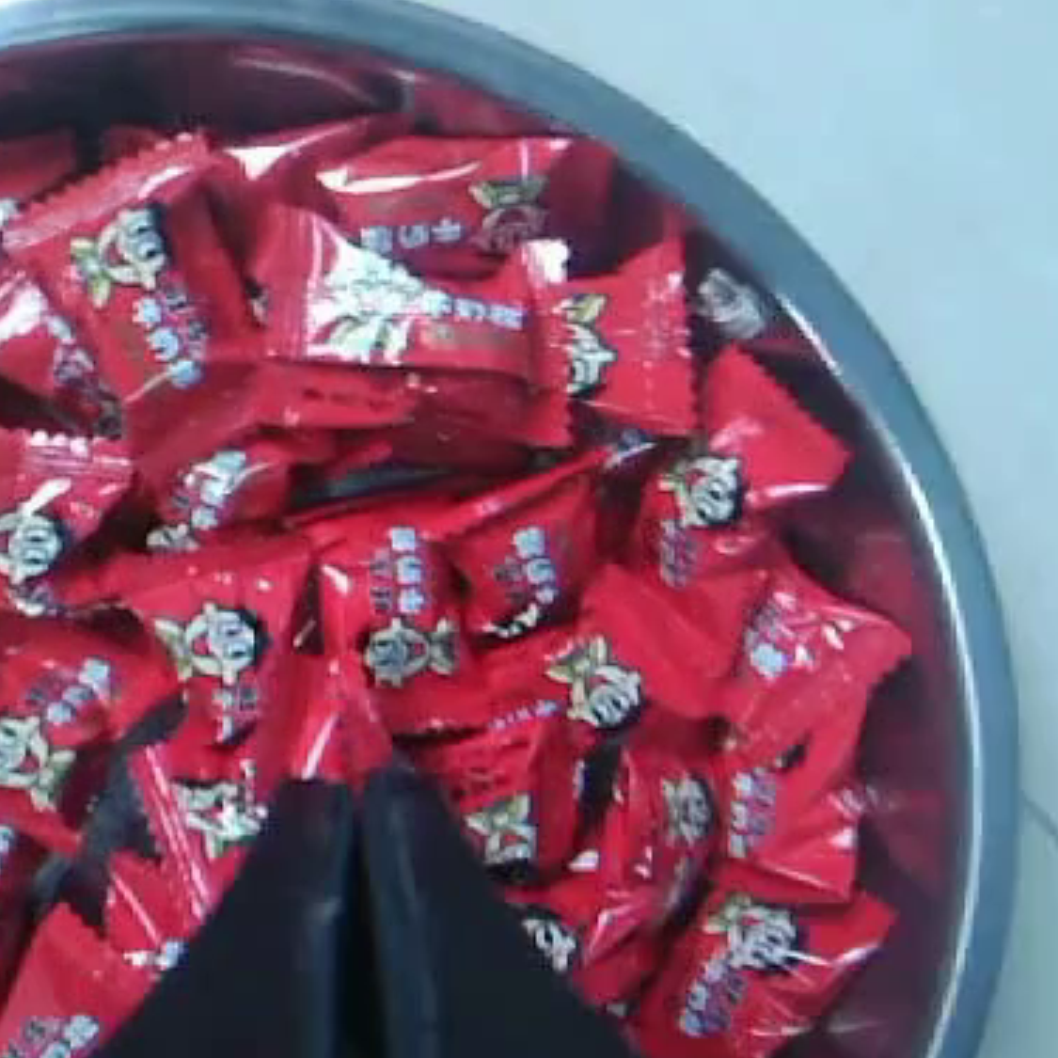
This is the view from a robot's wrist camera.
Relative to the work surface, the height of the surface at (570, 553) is 1.8 centimeters.
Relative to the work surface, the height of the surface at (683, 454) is 2.4 centimeters.
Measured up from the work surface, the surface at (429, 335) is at 3.7 centimeters.
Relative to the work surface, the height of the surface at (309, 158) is 2.3 centimeters.
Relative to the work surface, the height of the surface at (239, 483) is 1.9 centimeters.
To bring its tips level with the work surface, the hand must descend 11.1 centimeters.
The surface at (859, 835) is 1.8 centimeters above the work surface.
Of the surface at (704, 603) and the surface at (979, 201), the surface at (979, 201) is lower.
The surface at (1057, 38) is 0.0 centimeters above the work surface.
